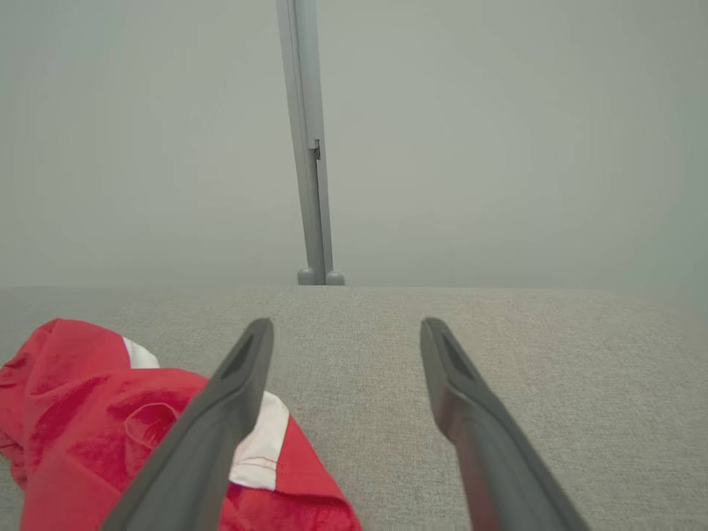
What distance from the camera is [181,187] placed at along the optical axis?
0.743 m

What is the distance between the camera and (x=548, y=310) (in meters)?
0.399

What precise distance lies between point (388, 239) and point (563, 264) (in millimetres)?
342

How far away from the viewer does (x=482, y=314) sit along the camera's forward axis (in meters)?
0.389

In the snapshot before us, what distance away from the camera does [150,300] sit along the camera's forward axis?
0.443m

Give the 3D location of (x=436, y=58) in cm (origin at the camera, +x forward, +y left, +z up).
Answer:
(59.5, -12.8, 32.1)

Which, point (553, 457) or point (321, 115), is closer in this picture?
point (553, 457)

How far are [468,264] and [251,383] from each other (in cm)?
70.9

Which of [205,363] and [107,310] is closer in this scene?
[205,363]

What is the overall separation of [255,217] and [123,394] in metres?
0.603

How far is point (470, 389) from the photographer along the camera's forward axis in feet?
0.259

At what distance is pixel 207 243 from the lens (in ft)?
2.612

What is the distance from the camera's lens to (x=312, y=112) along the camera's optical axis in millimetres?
652

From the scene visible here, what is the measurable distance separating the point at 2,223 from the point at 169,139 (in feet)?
1.676

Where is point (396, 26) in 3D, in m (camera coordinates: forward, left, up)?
(0.583, -0.064, 0.363)

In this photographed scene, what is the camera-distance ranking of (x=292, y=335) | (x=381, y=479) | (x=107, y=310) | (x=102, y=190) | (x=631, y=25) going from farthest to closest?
(x=102, y=190), (x=631, y=25), (x=107, y=310), (x=292, y=335), (x=381, y=479)

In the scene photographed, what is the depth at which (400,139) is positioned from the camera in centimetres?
65.3

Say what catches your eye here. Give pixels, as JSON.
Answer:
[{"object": "garment", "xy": [82, 414]}]
